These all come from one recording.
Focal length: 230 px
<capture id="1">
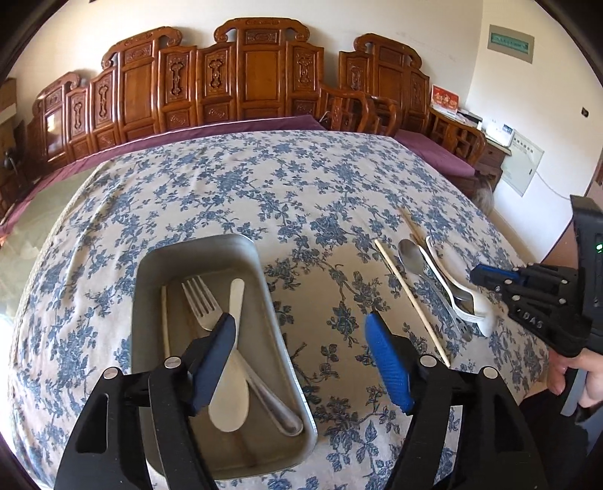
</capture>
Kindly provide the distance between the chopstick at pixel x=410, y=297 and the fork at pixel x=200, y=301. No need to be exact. 9 inches.
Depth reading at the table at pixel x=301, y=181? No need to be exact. 16 inches.
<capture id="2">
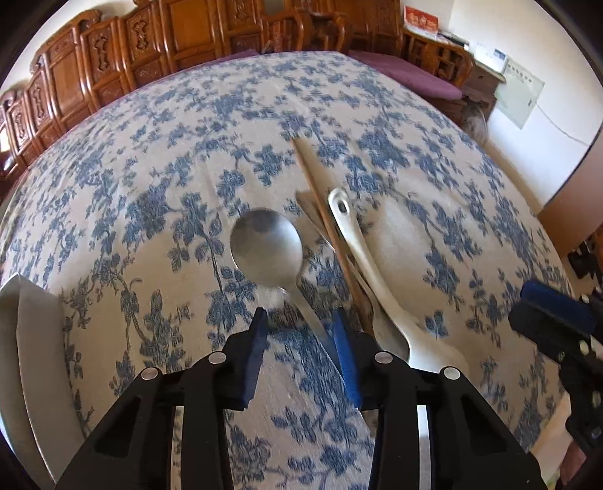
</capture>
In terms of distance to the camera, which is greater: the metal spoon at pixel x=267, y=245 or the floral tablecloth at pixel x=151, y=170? The floral tablecloth.
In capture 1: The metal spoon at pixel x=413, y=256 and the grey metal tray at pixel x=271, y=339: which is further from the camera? The metal spoon.
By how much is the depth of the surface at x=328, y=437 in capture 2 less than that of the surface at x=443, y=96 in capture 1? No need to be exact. 42 inches.
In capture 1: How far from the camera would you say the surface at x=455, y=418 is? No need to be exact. 6 inches.
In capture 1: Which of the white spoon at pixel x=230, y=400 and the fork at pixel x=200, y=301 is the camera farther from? The fork.
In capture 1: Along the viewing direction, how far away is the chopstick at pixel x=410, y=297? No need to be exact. 10 inches.
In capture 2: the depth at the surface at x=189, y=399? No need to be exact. 2 inches.
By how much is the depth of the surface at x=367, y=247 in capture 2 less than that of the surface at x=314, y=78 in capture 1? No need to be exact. 34 inches.
